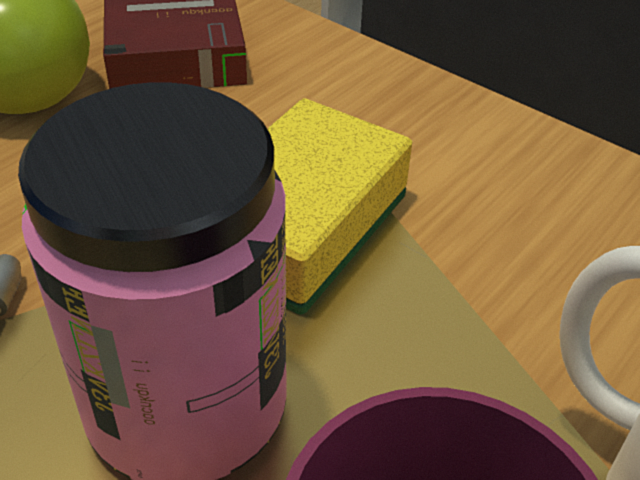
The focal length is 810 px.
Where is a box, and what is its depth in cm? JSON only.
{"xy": [174, 42], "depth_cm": 44.7}
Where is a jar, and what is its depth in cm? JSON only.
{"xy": [163, 274], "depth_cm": 21.1}
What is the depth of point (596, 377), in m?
0.28
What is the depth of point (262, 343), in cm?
24.9
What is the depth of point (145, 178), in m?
0.21
